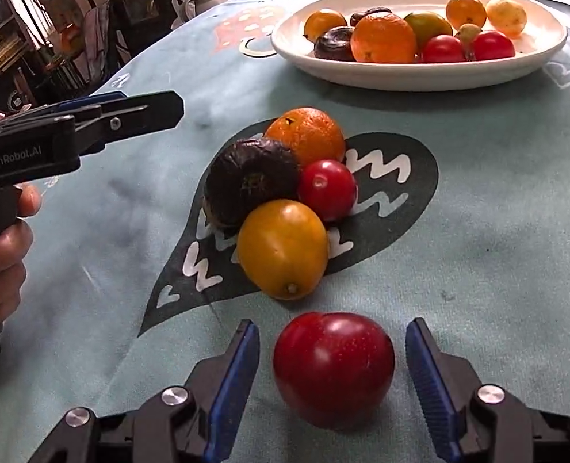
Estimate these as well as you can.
Query: From the camera, how far is the white plate @ <541, 53>? I need it in mm.
Result: 155 millimeters.
Query: How far does the camera sit from the spot at <50, 130>? I need it in mm.
Result: 99 millimeters.
Query: Next, the distance between the spot at <525, 0> and the white plate @ <541, 53>. I need it in mm.
Result: 153 millimeters.
Query: Work out how far the spot at <236, 192> is from the camera's viewpoint. I need it in mm.
Result: 139 millimeters.
Query: If you measured straight from the spot at <178, 334> to the spot at <471, 33> with a ruler, what would you get? I need it in mm.
Result: 268 millimeters.
